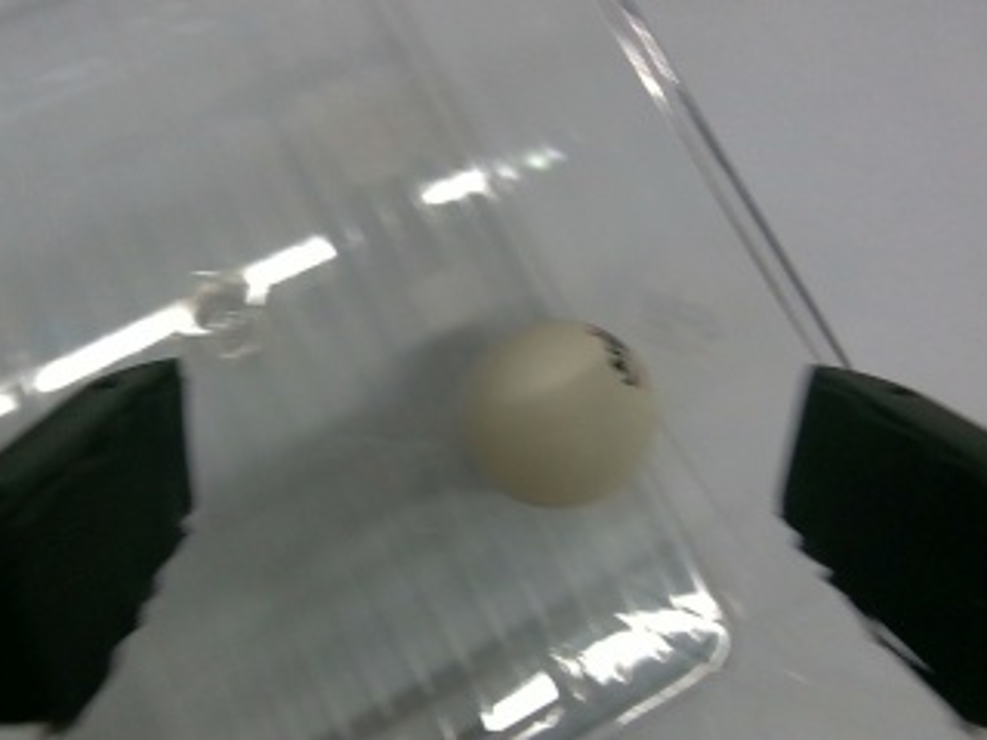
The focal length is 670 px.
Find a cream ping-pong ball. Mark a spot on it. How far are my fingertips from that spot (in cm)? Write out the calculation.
Where the fingertips would meet: at (482, 414), depth ≈ 11.4 cm
Cream ping-pong ball: at (559, 393), depth ≈ 14.0 cm
Forward = object depth - fingertip depth = 14.0 - 11.4 = 2.6 cm
Right of the fingertips ≈ 1.8 cm
Down from the fingertips ≈ -0.3 cm
Total distance = √(forward² + right² + down²) = √(2.6² + 1.8² + (-0.3)²) = 3.2 cm
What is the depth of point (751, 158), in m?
0.182
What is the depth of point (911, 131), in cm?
18.6
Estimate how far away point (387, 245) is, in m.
0.172
